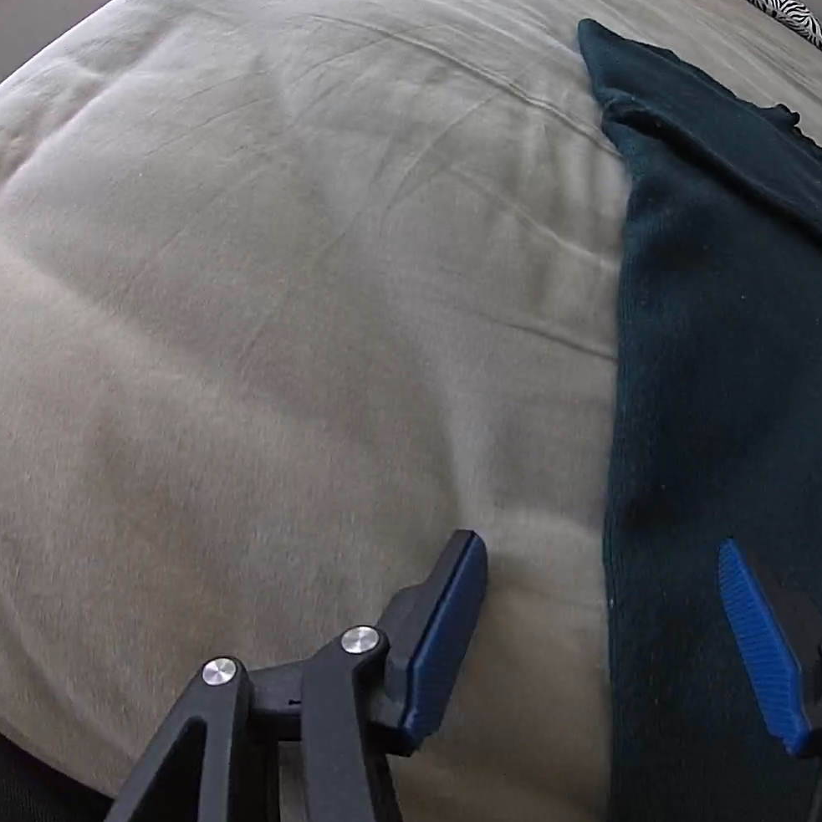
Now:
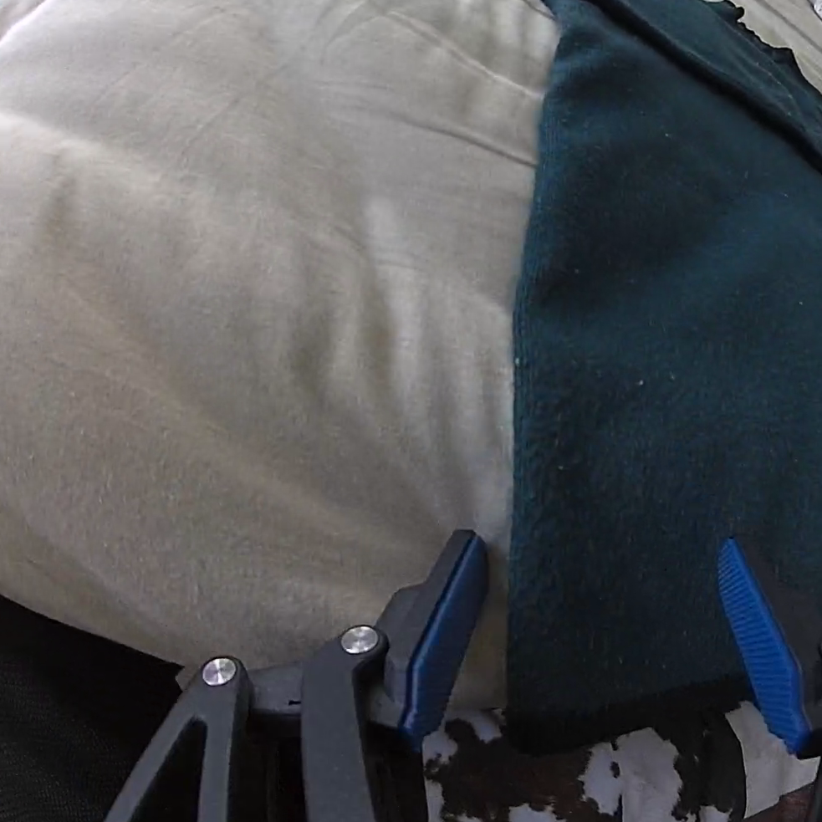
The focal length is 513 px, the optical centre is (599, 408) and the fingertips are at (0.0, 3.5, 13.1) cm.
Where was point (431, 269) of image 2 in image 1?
[515, 498]
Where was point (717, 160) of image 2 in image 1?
[790, 312]
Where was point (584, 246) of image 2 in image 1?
[669, 457]
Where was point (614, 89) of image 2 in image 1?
[689, 250]
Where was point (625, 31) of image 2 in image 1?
[694, 170]
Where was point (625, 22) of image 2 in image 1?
[692, 159]
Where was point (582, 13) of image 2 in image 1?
[652, 158]
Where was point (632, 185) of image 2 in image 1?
[712, 369]
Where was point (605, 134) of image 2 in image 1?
[684, 311]
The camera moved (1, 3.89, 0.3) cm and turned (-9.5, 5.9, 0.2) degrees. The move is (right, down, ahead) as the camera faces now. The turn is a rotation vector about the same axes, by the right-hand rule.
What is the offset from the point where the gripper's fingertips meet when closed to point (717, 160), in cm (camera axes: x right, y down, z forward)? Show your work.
Match in image 1: (790, 312)
Lens distortion: too large to triangulate
Estimated depth: about 23.1 cm
Right of the camera: about 6.0 cm
Down from the camera: about -12.5 cm
Offset = (right, down, depth) - fingertips = (6.0, -12.5, 23.1) - (0.0, 3.5, 13.1) = (6.0, -16.0, 10.0) cm
Would closing now pinch that exact spot? no
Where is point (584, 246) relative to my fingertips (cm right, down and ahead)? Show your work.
Match in image 1: (669, 457)
Lens distortion: small
Without the rotation = (669, 457) rotated by (9.5, -5.9, -0.2) degrees = (616, 371)
Disparity in y = 371 - 246 = 125 px
Pixels from centre = 371 - 408 = -37 px
Depth = (focal length * move down - pixels from centre * move ahead) / disparity = (513 * 3.89 - (-37) * 0.3) / 125 = (1995.57 - (-11.1)) / 125 = 2006.67 / 125 = 16.1 cm
Right of the camera: about -0.5 cm
Down from the camera: about -5.3 cm
Offset = (right, down, depth) - fingertips = (-0.5, -5.3, 16.1) - (0.0, 3.5, 13.1) = (-0.5, -8.8, 3.0) cm
Would closing now pinch that exact spot? no
